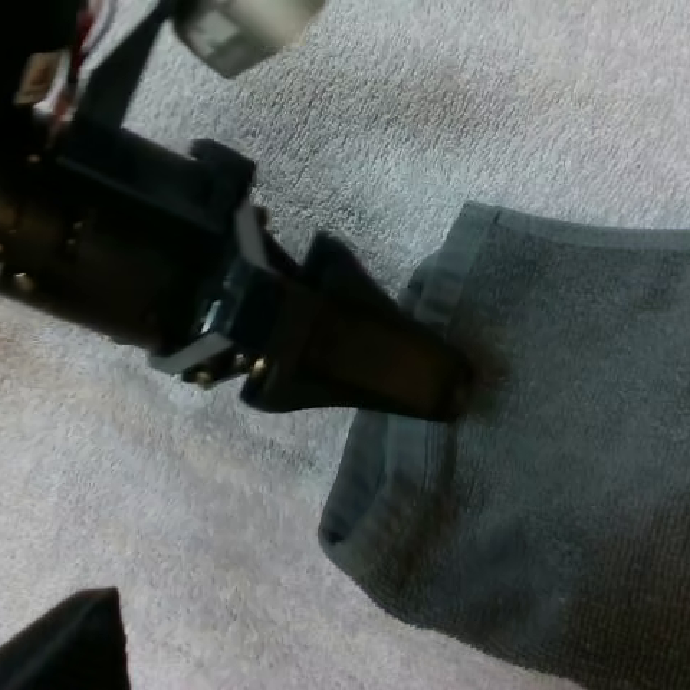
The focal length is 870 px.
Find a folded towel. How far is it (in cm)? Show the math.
Position in the image: (634, 433)
Edges: (512, 661), (643, 231)
Size in pixels = sqrt((643 - 512)**2 + (661 - 231)**2) = 450 px
Physical size ~ 15.8 cm
Depth = focal length * physical size / size in pixels = 870 * 15.8 / 450 = 30.5 cm
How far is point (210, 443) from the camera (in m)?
0.373
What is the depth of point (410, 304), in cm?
34.7
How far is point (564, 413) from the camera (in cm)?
31.0
